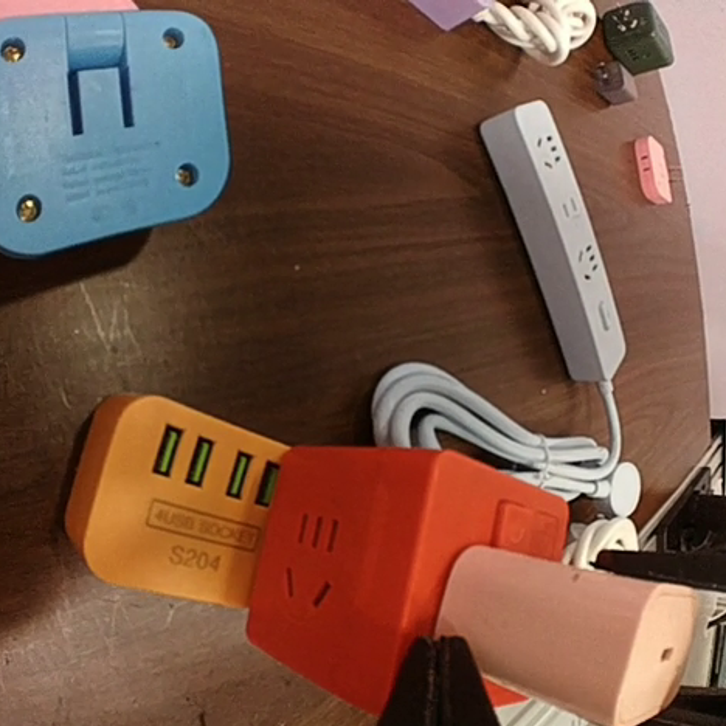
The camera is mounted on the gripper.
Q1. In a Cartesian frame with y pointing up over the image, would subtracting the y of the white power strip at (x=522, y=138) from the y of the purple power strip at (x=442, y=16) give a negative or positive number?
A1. positive

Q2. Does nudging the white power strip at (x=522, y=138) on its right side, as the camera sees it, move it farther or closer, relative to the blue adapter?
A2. closer

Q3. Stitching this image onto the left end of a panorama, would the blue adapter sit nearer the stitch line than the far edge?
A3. no

